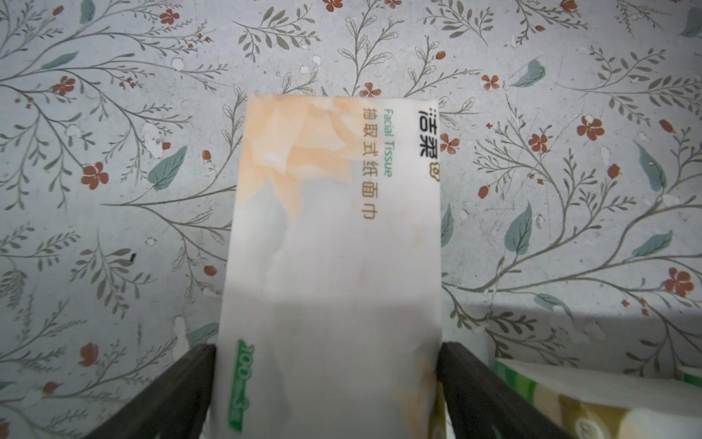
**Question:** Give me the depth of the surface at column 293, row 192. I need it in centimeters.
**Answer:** Roughly 10.0 cm

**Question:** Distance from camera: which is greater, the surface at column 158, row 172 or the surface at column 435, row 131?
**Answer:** The surface at column 158, row 172

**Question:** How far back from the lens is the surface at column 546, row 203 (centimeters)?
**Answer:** Roughly 14.8 cm

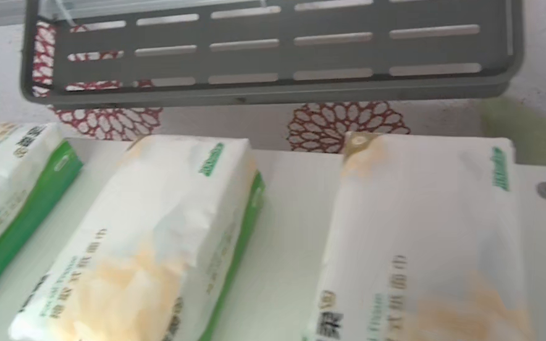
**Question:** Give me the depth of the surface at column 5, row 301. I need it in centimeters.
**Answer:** Roughly 29.2 cm

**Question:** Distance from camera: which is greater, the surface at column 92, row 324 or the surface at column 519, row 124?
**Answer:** The surface at column 519, row 124

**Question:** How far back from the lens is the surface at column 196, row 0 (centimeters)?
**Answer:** Roughly 41.8 cm

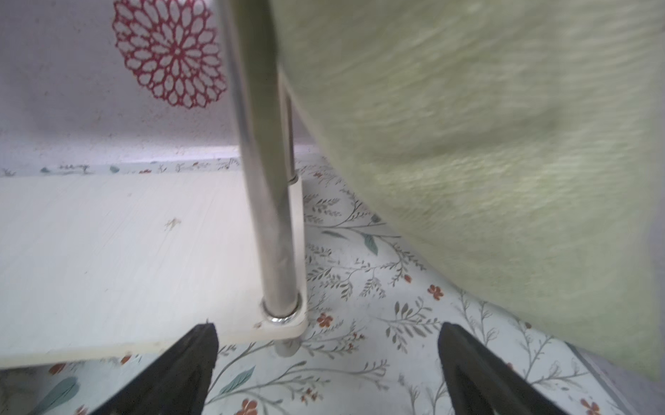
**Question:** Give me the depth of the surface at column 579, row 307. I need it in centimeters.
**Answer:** Roughly 14.6 cm

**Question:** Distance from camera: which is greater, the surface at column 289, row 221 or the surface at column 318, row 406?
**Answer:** The surface at column 318, row 406

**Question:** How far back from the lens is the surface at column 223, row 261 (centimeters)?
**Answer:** Roughly 20.9 cm

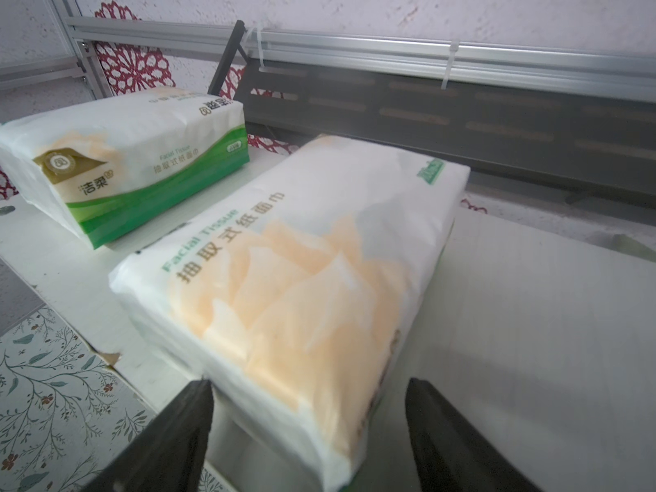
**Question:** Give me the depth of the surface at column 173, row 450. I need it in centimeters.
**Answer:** Roughly 6.8 cm

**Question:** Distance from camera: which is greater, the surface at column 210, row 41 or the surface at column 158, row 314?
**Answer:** The surface at column 210, row 41

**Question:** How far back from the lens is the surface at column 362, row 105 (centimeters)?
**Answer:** Roughly 32.2 cm

